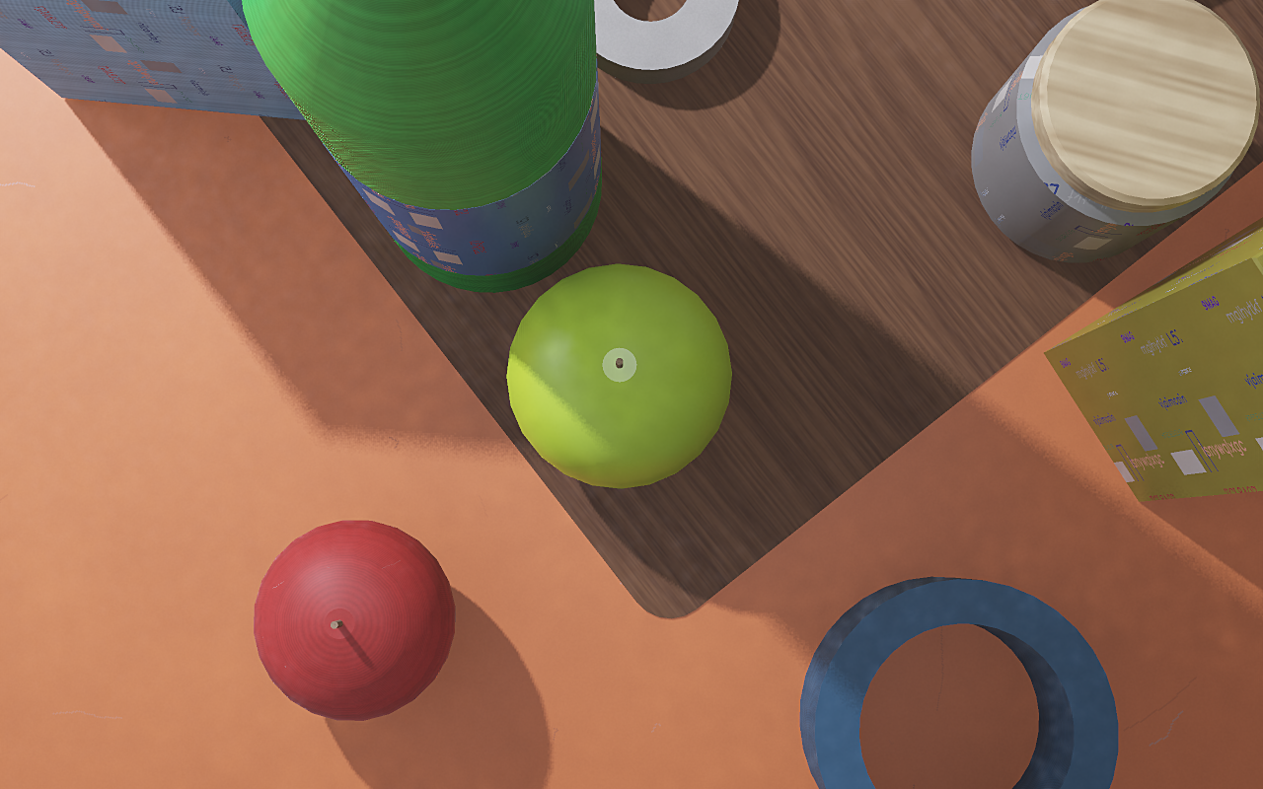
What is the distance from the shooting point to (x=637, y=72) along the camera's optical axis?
2.043 ft

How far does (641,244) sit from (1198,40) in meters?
0.22

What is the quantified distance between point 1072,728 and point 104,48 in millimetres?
415

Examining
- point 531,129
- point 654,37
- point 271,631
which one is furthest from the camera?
point 654,37

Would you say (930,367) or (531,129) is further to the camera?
(930,367)

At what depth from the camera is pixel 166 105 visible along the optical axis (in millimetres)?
630

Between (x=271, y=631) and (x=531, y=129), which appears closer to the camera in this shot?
(x=531, y=129)

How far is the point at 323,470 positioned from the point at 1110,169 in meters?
0.31

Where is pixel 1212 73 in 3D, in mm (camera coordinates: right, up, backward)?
(194, 107, -539)

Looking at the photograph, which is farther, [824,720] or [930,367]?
[930,367]

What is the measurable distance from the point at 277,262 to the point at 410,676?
0.18 m

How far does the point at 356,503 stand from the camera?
2.038 ft

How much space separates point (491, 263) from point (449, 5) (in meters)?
0.21

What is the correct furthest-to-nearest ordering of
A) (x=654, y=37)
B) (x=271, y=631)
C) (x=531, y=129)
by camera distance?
1. (x=654, y=37)
2. (x=271, y=631)
3. (x=531, y=129)

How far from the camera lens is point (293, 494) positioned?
62.1cm

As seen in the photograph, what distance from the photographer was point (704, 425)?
1.861 ft

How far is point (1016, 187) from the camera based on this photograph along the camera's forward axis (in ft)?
1.91

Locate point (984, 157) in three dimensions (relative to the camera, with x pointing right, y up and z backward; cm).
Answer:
(13.3, 9.0, -60.7)

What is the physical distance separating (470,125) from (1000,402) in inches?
11.95

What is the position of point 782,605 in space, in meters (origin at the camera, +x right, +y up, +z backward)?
(0.058, -0.081, -0.619)

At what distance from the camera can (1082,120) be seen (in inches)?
21.14

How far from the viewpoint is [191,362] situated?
62.6cm

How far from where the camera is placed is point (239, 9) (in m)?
0.51
